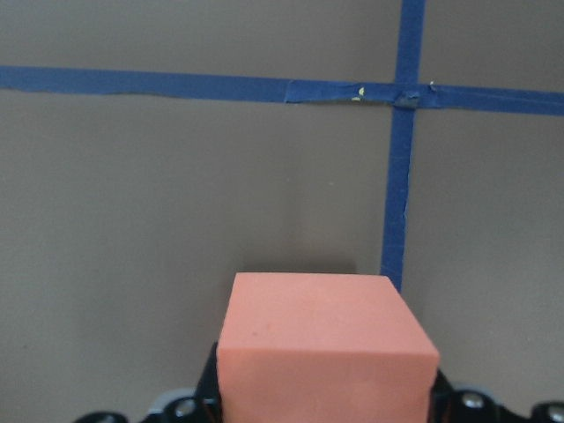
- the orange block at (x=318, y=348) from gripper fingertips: 4.5 centimetres
